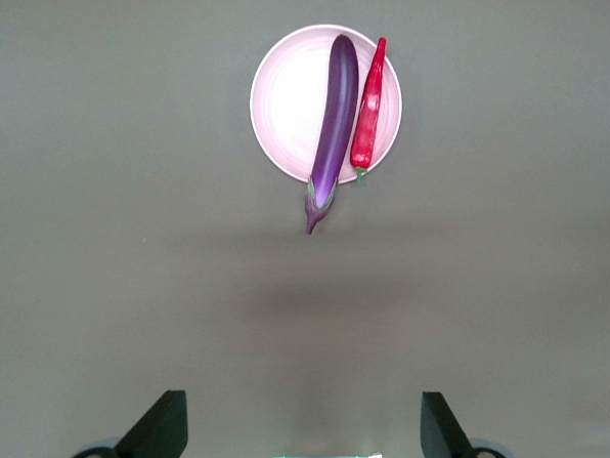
In the gripper's forward direction, the gap from the tips to the purple eggplant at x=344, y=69 measures 34 cm.
The remaining forward travel before the fingers are even with the red chili pepper is 37 cm.
Along its own axes, the gripper should go toward the purple eggplant by 3 cm to the right and 25 cm up.
